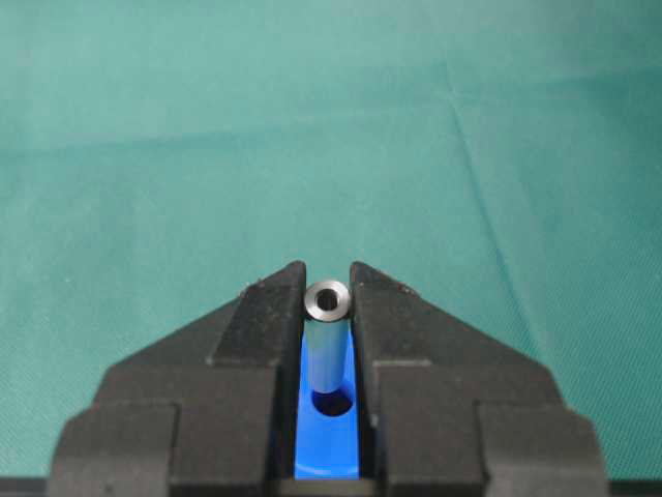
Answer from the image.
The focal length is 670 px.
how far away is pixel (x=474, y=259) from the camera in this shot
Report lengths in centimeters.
Approximately 28.8 cm.

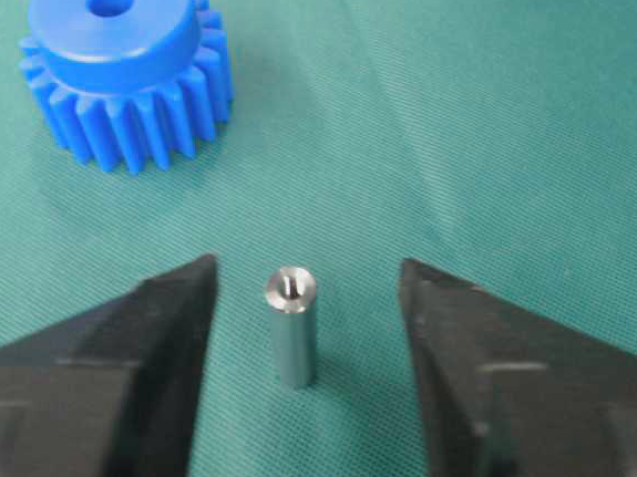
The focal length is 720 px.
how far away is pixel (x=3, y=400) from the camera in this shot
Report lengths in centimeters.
Approximately 8.3 cm.

